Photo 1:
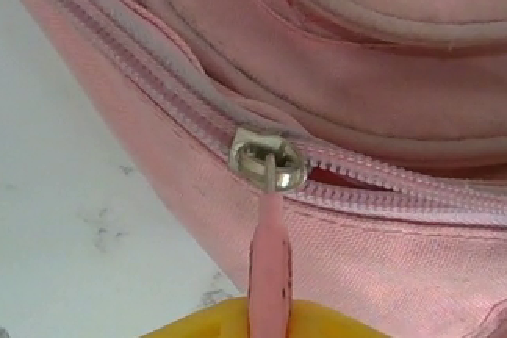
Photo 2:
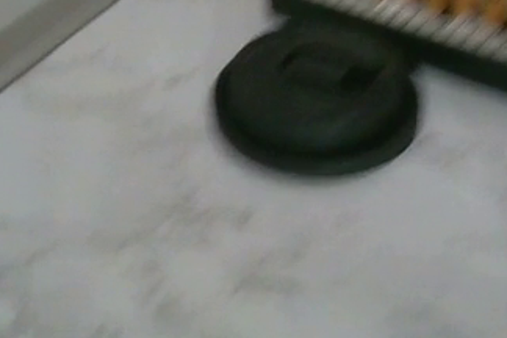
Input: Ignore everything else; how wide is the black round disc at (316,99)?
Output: about 0.086 m
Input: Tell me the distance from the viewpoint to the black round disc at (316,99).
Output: about 0.248 m
